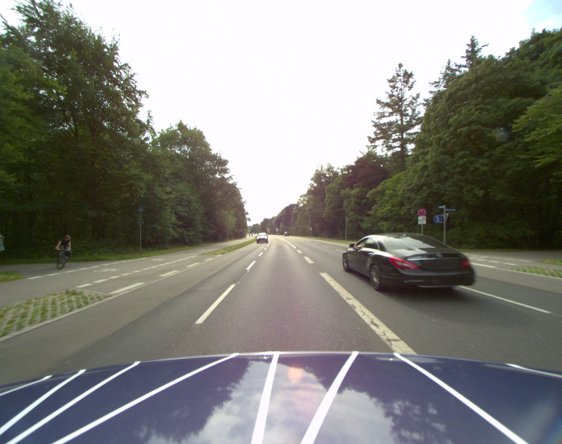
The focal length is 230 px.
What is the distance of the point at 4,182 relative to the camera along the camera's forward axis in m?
10.1

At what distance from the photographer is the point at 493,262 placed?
3915 millimetres

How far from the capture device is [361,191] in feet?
118

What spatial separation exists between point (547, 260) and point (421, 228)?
10.4 metres

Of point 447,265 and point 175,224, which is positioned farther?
point 175,224

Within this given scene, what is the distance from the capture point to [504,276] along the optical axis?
3323 millimetres

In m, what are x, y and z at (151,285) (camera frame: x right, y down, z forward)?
(-4.56, 2.24, 7.95)

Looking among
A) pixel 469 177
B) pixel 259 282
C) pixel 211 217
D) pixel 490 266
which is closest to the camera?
pixel 490 266

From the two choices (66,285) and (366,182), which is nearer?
(66,285)

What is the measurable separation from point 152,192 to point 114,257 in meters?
7.15

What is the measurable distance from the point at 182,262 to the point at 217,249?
11.6 meters

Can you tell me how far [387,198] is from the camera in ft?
92.4

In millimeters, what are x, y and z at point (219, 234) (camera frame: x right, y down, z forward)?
(-11957, 2425, 44767)

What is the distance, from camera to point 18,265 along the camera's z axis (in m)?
13.9

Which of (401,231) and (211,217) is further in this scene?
(211,217)

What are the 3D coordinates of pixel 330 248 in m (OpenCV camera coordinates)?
(4.61, 2.54, 21.93)

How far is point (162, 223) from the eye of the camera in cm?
2123

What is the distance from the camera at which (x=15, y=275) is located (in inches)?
400

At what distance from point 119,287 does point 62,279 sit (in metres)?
3.46

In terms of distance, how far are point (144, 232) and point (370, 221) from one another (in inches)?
1055

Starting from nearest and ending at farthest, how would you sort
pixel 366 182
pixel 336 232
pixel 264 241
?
pixel 366 182, pixel 264 241, pixel 336 232

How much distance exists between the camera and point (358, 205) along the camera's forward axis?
1719 inches

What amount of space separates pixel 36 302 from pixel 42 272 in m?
6.93
